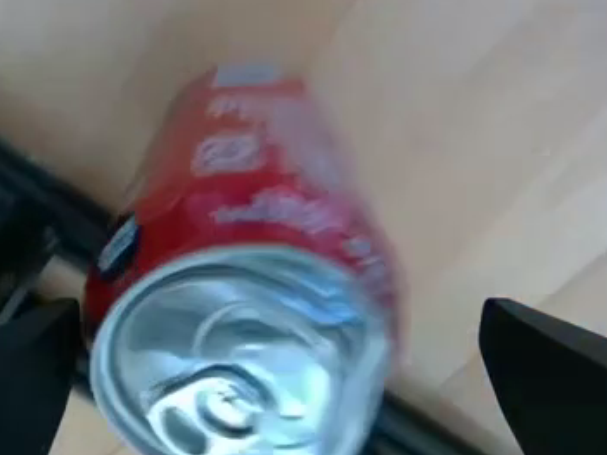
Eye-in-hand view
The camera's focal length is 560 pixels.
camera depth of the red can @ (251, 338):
90 millimeters
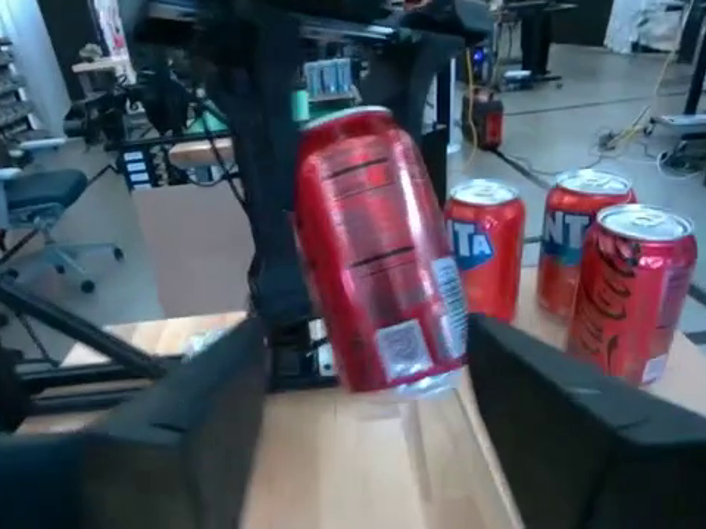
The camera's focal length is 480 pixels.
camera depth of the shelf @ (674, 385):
362 millimeters
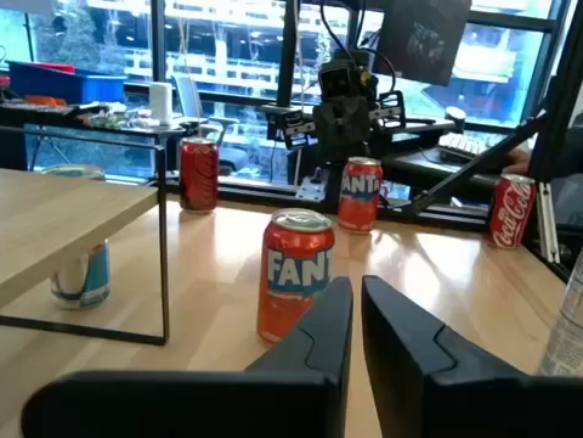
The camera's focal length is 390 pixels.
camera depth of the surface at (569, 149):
728 millimeters
